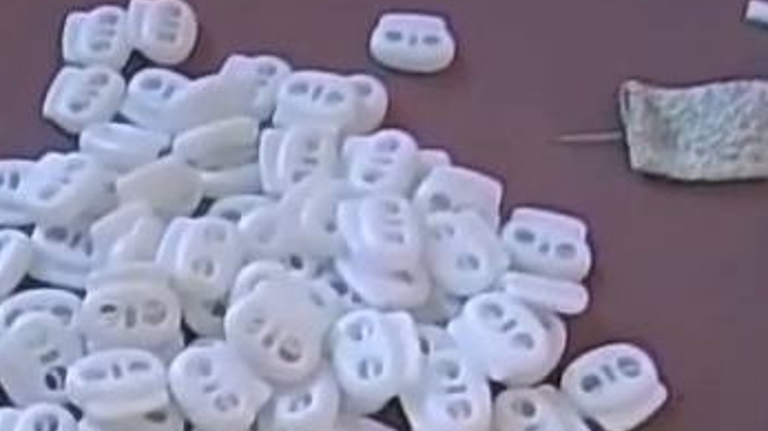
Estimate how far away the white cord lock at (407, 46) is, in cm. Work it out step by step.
Edge pixels: (368, 44), (456, 44)
Physical size ≈ 2.4 cm
Size in the image = 456 - 368 = 88 px
Focal length ≈ 1400 px
Depth = focal length × physical size / size in the image = 1400 × 2.4 / 88 = 38.2 cm
